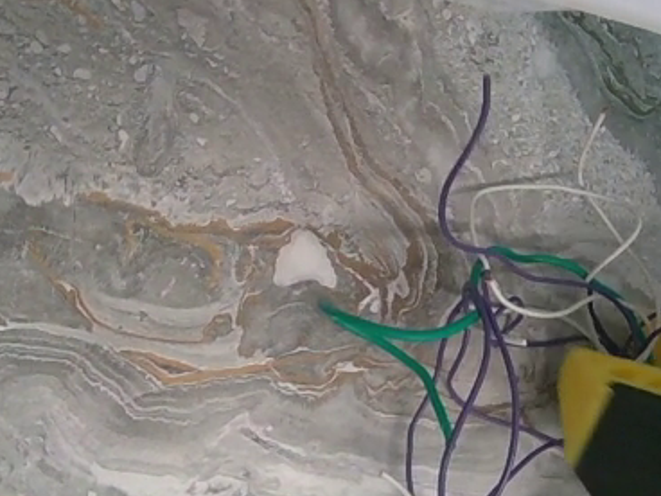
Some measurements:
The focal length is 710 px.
proximity winner the surface at (647,290) vs the surface at (81,327): the surface at (81,327)
proximity winner the surface at (608,26) vs the surface at (166,155): the surface at (166,155)
proximity winner the surface at (394,257) vs the surface at (45,193): the surface at (45,193)
